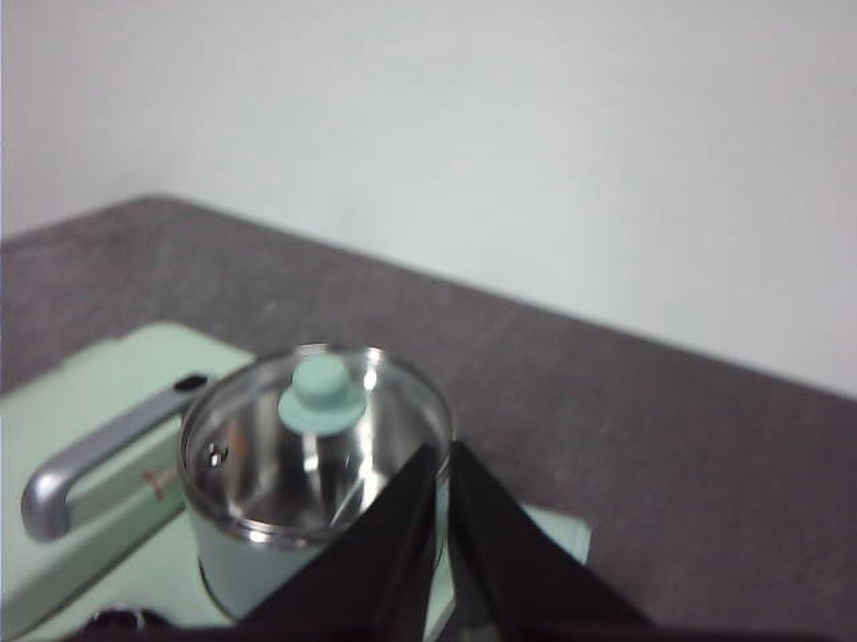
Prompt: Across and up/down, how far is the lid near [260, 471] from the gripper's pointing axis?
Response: 11.3 centimetres left, 15.5 centimetres down.

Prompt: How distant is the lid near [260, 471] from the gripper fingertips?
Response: Approximately 28.9 centimetres.

